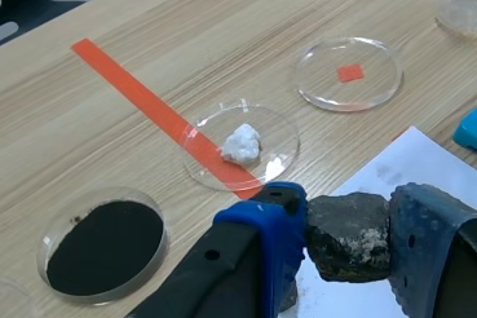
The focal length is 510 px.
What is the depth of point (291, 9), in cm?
49.7
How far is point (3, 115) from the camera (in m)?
0.44
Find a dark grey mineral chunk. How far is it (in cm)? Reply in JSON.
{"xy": [347, 237], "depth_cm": 14.3}
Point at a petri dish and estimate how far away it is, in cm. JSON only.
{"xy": [347, 75], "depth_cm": 42.9}
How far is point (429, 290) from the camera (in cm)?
12.1
